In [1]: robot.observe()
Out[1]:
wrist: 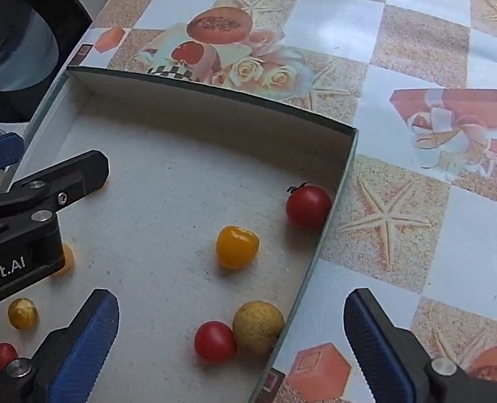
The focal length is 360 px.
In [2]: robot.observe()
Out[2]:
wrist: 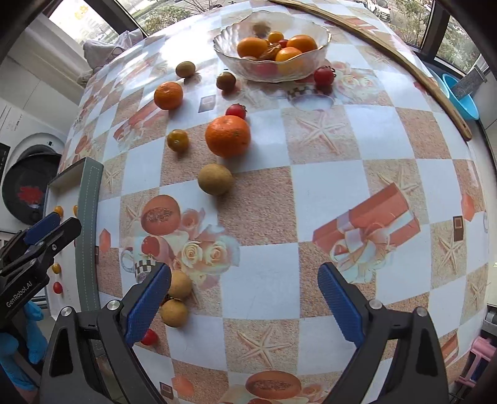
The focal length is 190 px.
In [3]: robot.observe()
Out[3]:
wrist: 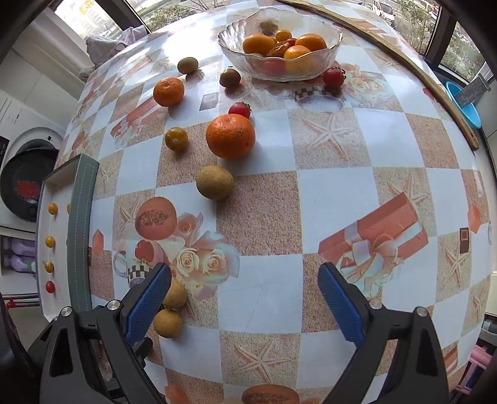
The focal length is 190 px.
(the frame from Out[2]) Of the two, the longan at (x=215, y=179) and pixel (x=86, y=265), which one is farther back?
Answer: Pixel (x=86, y=265)
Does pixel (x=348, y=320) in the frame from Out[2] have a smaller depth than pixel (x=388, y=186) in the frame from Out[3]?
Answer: Yep
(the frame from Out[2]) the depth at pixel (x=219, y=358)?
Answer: 140 millimetres
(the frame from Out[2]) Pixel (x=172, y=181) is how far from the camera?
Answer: 182 millimetres
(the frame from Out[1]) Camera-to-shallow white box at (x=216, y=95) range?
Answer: 191 millimetres
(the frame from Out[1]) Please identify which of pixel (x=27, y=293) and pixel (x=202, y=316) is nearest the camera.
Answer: Pixel (x=202, y=316)
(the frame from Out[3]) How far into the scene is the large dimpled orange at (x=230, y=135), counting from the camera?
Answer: 127 millimetres
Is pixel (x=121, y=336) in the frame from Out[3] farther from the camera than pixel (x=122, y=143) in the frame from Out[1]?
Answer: Nope
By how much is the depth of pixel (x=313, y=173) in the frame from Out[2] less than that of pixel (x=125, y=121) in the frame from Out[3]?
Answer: 63 millimetres
